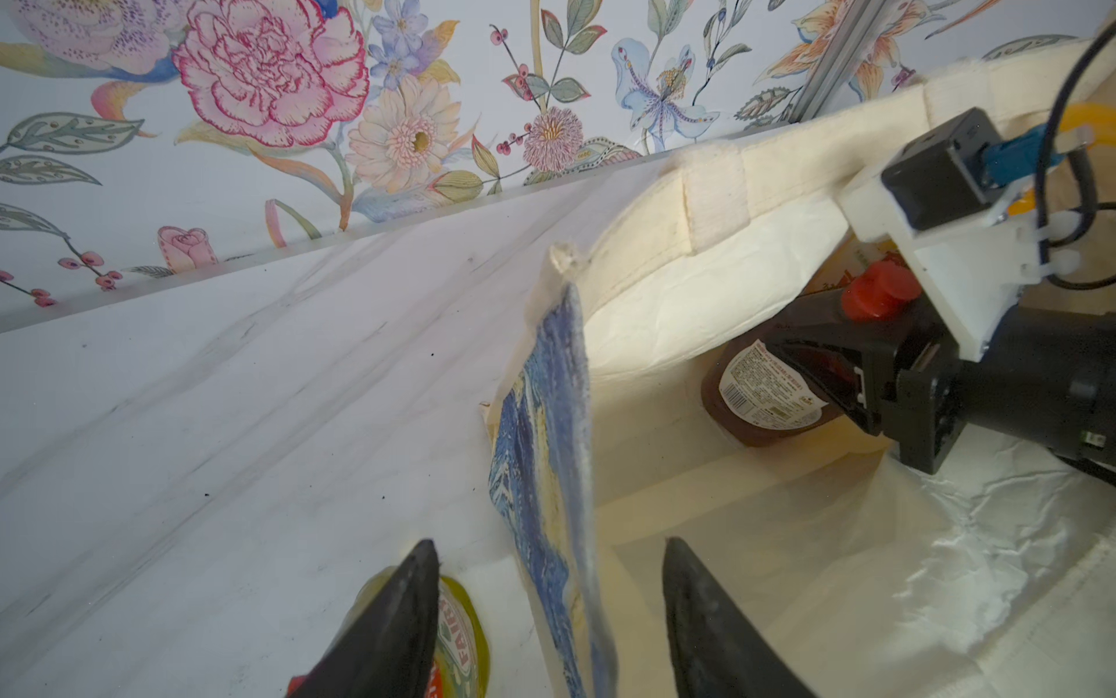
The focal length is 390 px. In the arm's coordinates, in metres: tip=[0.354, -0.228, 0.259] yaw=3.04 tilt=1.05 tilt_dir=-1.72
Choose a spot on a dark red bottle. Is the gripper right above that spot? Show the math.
Dark red bottle: pixel (768, 392)
Where the gripper would land: (529, 596)
Offset right in the image ≈ 0.171 m
Offset up in the image ≈ 0.116 m
Image right, in the arm's axes = (cos(yaw), sin(yaw)) = (cos(3.04), sin(3.04)) = (-0.995, 0.101)
Image up, in the arm's axes = (-sin(yaw), cos(yaw)) = (-0.101, -0.995)
Move = offset right * image right + offset up * image up = 0.171 * (-0.995, 0.101) + 0.116 * (-0.101, -0.995) = (-0.182, -0.098) m
Goal = tip + move = (0.354, -0.228) + (-0.182, -0.098) = (0.172, -0.326) m
Length of the move = sqrt((-0.182)^2 + (-0.098)^2) = 0.207 m
Lined up (within 0.02 m)? 0.207 >= 0.02, so no
